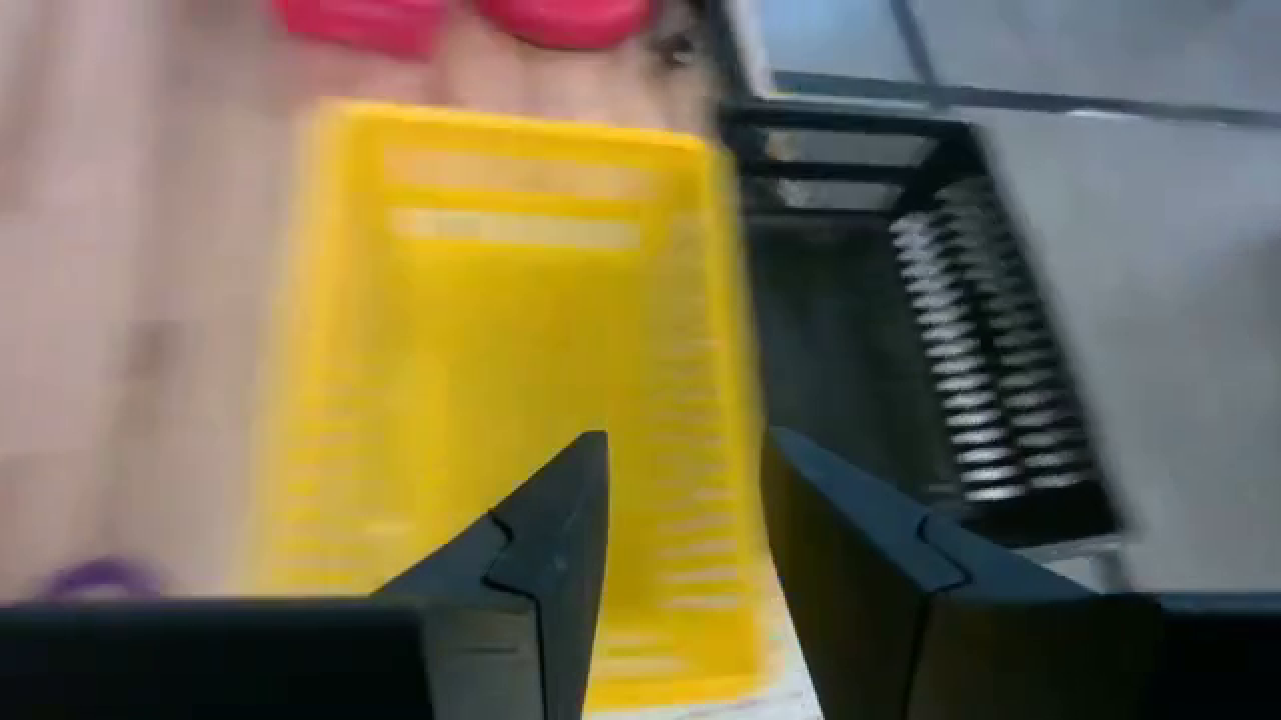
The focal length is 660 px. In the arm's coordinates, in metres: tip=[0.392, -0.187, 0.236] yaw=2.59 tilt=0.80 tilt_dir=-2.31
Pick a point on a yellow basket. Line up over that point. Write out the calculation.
Yellow basket: pixel (513, 313)
Where the gripper would land: (565, 593)
Offset right in the picture ~ -0.036 m
Offset up in the picture ~ 0.091 m
Picture right, in the arm's axes = (cos(yaw), sin(yaw)) = (cos(2.59), sin(2.59)) = (-0.852, 0.524)
Picture up, in the arm's axes = (-sin(yaw), cos(yaw)) = (-0.524, -0.852)
Move = offset right * picture right + offset up * picture up = -0.036 * (-0.852, 0.524) + 0.091 * (-0.524, -0.852) = (-0.017, -0.096) m
Target = tip + move = (0.392, -0.187) + (-0.017, -0.096) = (0.375, -0.283) m
Distance to move = sqrt((-0.017)**2 + (-0.096)**2) = 0.097 m
Lined up to begin with (within 0.02 m)? 0.097 >= 0.02, so no
